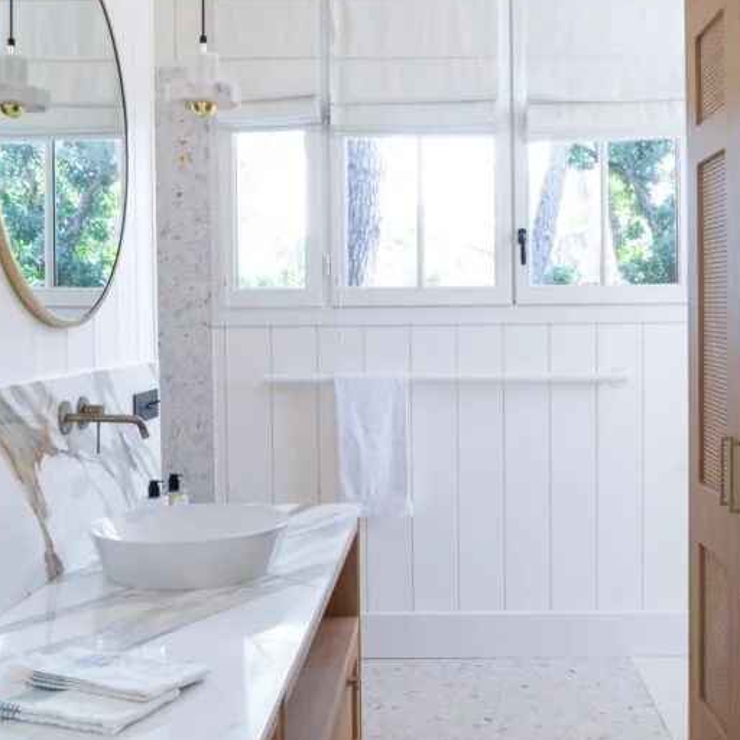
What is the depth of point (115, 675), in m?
1.29
